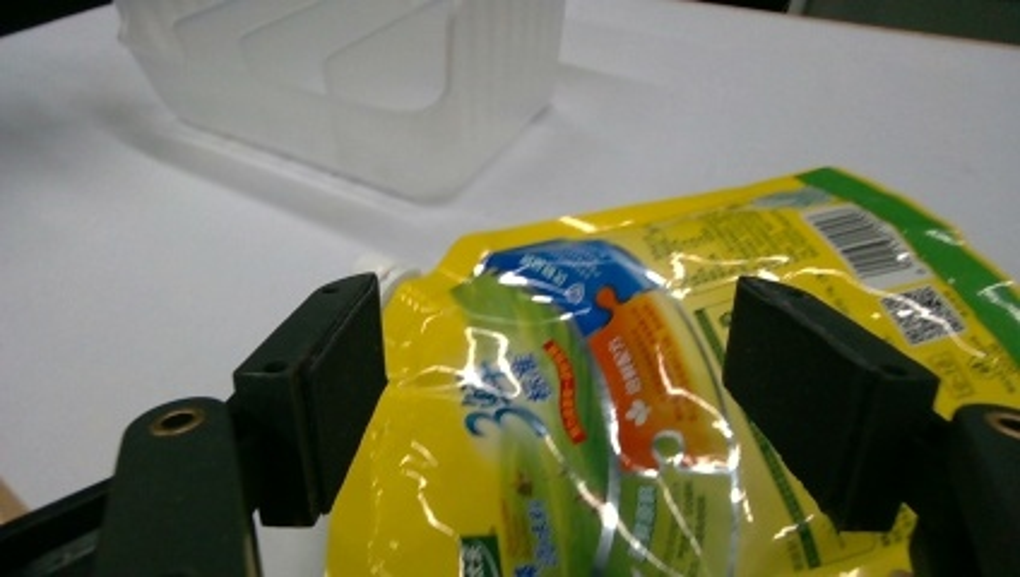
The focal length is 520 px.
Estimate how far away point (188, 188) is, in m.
0.27
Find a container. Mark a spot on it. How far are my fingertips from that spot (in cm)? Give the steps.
Where the fingertips would meet: pixel (550, 318), depth ≈ 11.2 cm
Container: pixel (383, 90), depth ≈ 29.1 cm
Ahead = object depth - fingertip depth = 29.1 - 11.2 = 17.9 cm
Right of the fingertips ≈ -7.9 cm
Down from the fingertips ≈ -11.7 cm
Straight-line distance = √(ahead² + right² + down²) = √(17.9² + (-7.9)² + (-11.7)²) = 22.8 cm
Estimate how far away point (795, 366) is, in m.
0.08
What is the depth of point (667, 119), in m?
0.30
